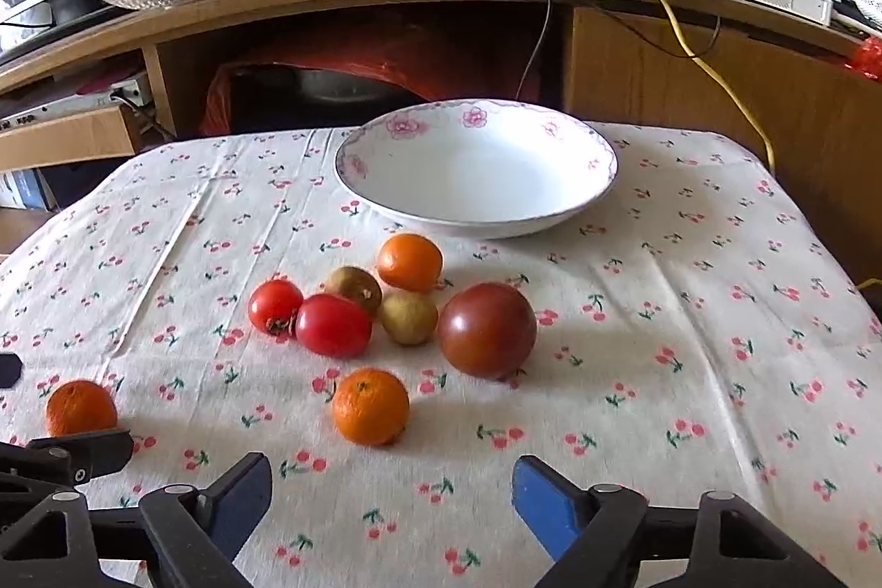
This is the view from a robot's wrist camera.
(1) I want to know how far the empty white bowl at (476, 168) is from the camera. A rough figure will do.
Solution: Maybe 0.35 m.
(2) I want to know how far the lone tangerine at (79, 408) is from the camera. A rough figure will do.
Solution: Maybe 0.19 m.
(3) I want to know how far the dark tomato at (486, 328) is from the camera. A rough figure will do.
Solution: Maybe 0.21 m.
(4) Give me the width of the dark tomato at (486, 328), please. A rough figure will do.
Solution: The dark tomato at (486, 328): about 0.04 m.
